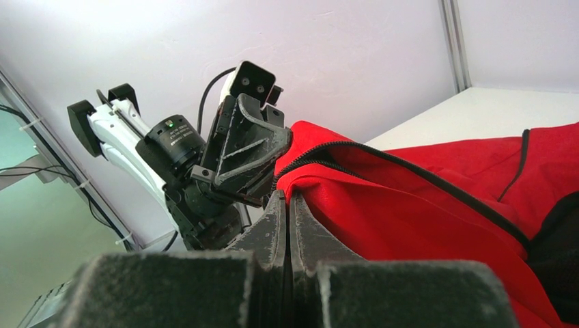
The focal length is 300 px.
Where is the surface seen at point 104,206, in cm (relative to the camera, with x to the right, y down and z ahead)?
(-44.6, 10.1, 69.6)

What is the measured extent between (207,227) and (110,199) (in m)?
0.46

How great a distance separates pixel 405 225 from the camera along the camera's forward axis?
0.15m

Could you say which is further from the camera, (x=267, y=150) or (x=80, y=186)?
(x=80, y=186)

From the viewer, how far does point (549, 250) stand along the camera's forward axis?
30.9cm

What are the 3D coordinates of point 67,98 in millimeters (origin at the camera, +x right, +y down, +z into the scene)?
(-483, -140, 625)

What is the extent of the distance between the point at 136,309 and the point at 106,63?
74.4 cm

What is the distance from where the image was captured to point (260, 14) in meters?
0.68

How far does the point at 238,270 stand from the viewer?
0.03 m

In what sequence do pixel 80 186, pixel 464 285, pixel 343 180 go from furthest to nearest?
pixel 80 186
pixel 343 180
pixel 464 285

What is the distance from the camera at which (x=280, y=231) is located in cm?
9.4

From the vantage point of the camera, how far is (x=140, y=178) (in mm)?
441

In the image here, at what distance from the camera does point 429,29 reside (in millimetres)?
800

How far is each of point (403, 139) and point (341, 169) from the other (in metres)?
0.61

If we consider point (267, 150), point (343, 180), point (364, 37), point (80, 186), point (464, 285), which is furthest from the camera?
point (364, 37)

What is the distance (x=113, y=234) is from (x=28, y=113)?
0.33 m

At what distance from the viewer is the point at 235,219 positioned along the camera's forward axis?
0.42 meters

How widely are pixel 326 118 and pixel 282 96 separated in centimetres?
13.6

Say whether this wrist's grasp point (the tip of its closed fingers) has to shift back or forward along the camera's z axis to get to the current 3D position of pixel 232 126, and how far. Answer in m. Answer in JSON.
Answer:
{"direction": "forward", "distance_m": 0.117}

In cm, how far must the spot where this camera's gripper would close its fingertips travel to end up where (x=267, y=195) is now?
9.1

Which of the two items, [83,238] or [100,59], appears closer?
[100,59]

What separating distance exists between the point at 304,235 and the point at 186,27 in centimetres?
68.5

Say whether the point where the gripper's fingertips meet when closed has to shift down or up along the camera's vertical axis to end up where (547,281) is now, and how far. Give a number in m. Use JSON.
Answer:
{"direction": "down", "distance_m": 0.092}

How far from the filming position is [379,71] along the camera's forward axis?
0.80m

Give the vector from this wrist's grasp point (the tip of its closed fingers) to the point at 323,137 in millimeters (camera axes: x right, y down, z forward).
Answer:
(21, -33, 31)

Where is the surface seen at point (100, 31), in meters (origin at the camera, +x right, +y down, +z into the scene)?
(-0.399, -0.276, 0.605)

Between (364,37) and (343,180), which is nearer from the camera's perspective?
(343,180)
